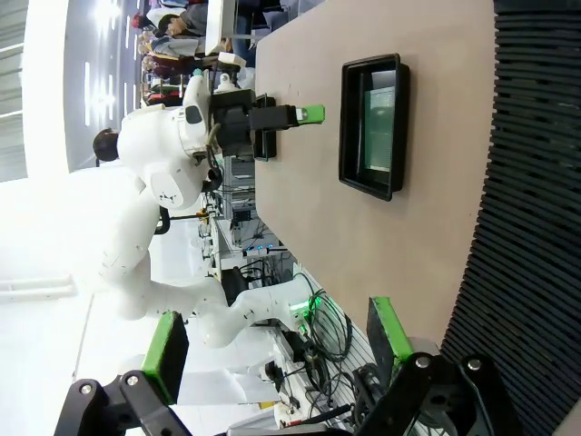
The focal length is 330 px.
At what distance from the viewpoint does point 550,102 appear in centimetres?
19.3

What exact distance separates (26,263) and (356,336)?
4.36 metres

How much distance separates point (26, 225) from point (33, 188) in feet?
1.61

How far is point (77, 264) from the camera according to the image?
3585 mm

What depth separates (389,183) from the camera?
0.40 m

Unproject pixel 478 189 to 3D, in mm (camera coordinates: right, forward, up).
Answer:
(195, 305, 38)

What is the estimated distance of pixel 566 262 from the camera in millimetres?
198

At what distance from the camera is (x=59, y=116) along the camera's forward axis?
9.861 feet

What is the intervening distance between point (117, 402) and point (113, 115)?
21.176 feet

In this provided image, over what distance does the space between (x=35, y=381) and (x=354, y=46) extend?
151.43 inches

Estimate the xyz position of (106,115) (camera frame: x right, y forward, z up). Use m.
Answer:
(-3.211, 4.909, 1.913)

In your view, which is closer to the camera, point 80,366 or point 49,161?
point 80,366

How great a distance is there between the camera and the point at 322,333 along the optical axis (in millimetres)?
1063

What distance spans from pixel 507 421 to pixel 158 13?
13.951ft

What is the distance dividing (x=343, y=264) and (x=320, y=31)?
1.506 ft

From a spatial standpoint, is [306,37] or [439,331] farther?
[306,37]

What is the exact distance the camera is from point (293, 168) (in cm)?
78.7

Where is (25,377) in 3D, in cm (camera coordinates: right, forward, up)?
(-279.6, 238.7, -159.4)

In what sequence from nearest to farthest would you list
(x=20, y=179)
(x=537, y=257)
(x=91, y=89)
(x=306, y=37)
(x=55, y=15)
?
(x=537, y=257)
(x=306, y=37)
(x=55, y=15)
(x=20, y=179)
(x=91, y=89)

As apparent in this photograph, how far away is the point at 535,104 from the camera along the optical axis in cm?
20.7

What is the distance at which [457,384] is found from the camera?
8.8 centimetres

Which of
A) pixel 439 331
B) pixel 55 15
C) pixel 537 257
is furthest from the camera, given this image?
pixel 55 15

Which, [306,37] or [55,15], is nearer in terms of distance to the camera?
[306,37]
